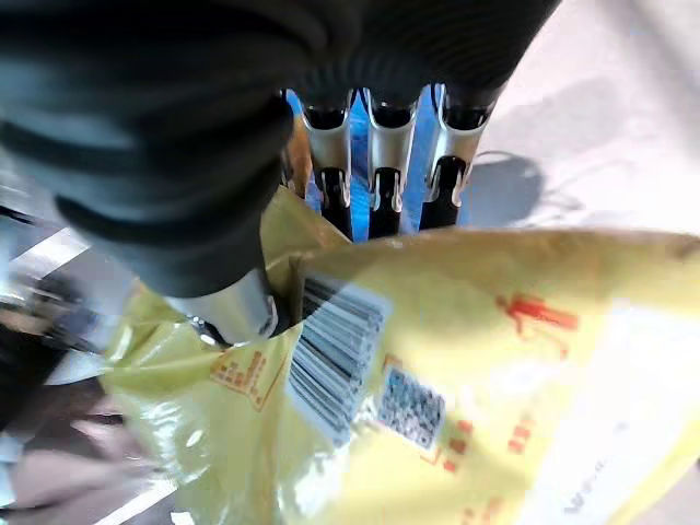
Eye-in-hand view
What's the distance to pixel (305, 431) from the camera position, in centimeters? Roughly 9.4 centimeters.
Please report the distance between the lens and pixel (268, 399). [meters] Roughly 0.102 meters.
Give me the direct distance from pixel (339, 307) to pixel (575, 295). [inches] Roughly 2.1 inches.
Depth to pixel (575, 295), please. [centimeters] Roughly 7.6 centimeters.
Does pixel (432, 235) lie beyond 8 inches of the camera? No.
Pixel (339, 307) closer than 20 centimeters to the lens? Yes.
